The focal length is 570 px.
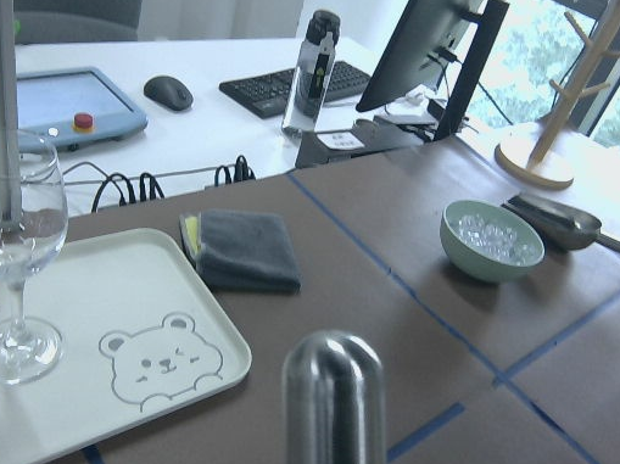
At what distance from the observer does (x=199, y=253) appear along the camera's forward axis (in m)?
0.60

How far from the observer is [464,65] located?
3.640ft

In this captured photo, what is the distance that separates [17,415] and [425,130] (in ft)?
3.35

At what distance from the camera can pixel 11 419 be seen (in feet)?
1.42

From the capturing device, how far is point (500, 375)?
0.61 m

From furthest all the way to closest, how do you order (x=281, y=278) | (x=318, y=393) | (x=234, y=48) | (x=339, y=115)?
(x=234, y=48) > (x=339, y=115) > (x=281, y=278) > (x=318, y=393)

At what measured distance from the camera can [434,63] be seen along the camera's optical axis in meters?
1.18

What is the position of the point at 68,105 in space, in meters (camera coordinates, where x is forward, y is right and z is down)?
(0.973, -0.419, -0.220)

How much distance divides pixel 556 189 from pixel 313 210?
512 millimetres

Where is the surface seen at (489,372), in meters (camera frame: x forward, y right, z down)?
(0.615, 0.192, 0.151)

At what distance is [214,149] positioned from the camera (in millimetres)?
1036

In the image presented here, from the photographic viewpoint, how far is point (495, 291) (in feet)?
2.40

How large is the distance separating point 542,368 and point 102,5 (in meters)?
1.59

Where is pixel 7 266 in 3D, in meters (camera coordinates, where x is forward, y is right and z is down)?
(0.388, -0.210, 0.024)

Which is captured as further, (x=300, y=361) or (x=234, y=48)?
(x=234, y=48)

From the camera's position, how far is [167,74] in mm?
1225

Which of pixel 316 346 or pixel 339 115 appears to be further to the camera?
pixel 339 115

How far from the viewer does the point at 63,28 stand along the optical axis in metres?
1.64

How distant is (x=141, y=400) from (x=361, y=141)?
2.291ft

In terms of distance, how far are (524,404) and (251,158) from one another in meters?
0.64

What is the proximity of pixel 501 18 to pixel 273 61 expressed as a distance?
1.949 ft

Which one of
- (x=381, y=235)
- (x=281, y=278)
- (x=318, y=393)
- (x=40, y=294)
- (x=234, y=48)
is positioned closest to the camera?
(x=318, y=393)

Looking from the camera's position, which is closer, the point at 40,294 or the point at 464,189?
the point at 40,294
